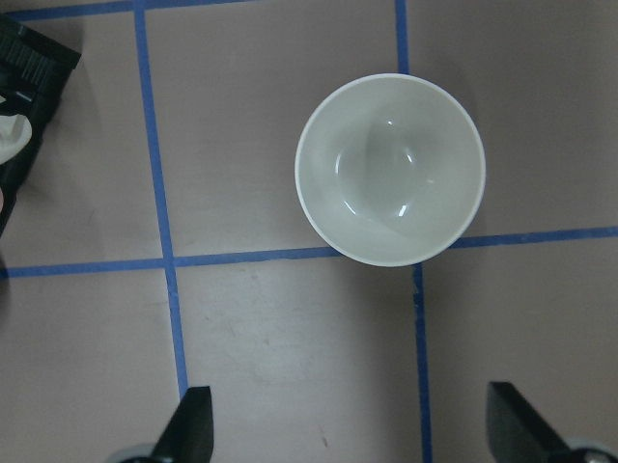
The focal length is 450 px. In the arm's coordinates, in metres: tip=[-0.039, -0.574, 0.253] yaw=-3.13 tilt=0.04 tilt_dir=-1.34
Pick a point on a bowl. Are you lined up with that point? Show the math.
Bowl: at (389, 168)
Going straight down, the gripper lands at: (329, 271)
Error right in the image ≈ 0.059 m
Error up in the image ≈ 0.098 m
Image right, in the arm's axes = (cos(yaw), sin(yaw)) = (cos(-3.13), sin(-3.13)) = (-1.000, -0.012)
Image up, in the arm's axes = (-sin(yaw), cos(yaw)) = (0.012, -1.000)
Move = error right * image right + error up * image up = 0.059 * (-1.000, -0.012) + 0.098 * (0.012, -1.000) = (-0.058, -0.099) m
Goal = tip + move = (-0.039, -0.574) + (-0.058, -0.099) = (-0.097, -0.673) m
Length of the move = sqrt((-0.058)^2 + (-0.099)^2) = 0.115 m
Lined up (within 0.02 m)? 0.115 >= 0.02, so no
